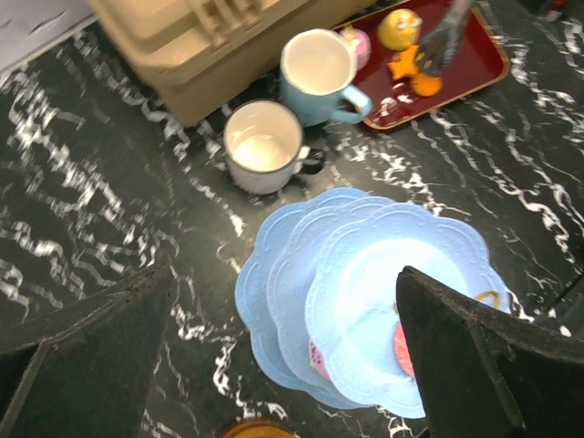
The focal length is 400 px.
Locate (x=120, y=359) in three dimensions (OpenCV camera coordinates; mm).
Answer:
(-45, 37, 102)

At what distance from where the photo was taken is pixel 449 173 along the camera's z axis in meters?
0.551

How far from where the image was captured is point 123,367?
10.4 cm

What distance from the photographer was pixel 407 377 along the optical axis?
0.953ft

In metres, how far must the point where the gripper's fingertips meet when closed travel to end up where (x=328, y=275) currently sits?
0.150

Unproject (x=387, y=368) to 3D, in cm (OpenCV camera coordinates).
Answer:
(7.0, 11.0, 28.9)

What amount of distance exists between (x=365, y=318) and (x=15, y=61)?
22.48 inches

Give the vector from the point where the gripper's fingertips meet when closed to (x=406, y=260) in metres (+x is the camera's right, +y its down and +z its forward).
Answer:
(0.092, 0.013, 0.158)

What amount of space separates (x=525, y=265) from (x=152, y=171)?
51.5cm

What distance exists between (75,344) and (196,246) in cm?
42.7

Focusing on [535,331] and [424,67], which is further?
[424,67]

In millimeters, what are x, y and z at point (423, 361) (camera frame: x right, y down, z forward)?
(40, 43, 118)

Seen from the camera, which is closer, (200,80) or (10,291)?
(200,80)

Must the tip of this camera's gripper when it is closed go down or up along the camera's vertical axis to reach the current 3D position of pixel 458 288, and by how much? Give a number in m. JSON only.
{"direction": "down", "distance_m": 0.035}

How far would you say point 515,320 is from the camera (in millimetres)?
91

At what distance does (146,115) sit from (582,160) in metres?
0.625

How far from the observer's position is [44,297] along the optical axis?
47.3 cm

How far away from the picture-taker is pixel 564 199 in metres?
0.558

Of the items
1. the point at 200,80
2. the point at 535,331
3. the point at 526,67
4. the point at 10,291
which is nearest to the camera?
the point at 535,331

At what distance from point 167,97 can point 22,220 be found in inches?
9.78

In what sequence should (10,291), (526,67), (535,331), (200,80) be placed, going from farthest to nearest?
(526,67) > (10,291) > (200,80) > (535,331)

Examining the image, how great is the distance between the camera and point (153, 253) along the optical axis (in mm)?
495

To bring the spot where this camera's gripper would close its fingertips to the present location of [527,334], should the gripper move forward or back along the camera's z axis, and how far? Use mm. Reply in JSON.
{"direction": "back", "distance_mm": 68}

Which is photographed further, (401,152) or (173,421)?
(401,152)

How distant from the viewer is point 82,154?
1.682 feet

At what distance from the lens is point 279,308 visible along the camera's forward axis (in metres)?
0.365

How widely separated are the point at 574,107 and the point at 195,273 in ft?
1.975
